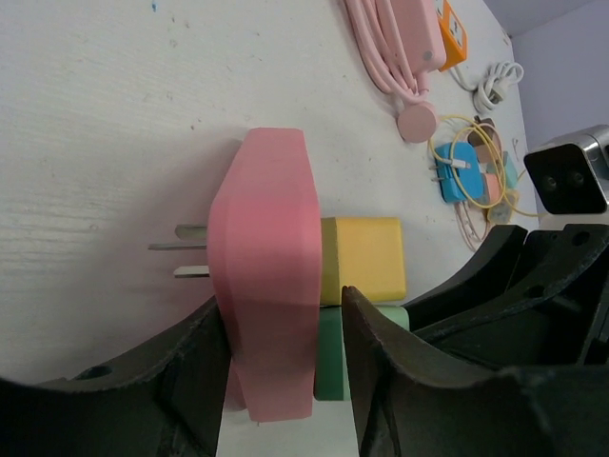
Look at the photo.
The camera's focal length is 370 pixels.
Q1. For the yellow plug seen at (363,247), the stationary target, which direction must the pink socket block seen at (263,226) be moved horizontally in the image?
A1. right

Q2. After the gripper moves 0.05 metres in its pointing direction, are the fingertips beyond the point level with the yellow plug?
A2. yes

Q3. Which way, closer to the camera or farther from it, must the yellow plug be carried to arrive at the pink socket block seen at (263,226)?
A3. closer

